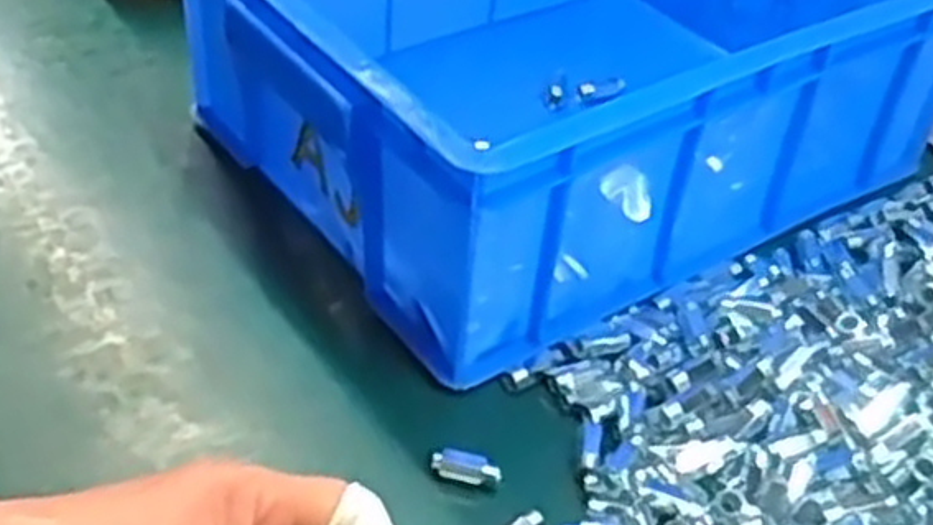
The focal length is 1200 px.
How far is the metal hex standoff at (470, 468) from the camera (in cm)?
48.8
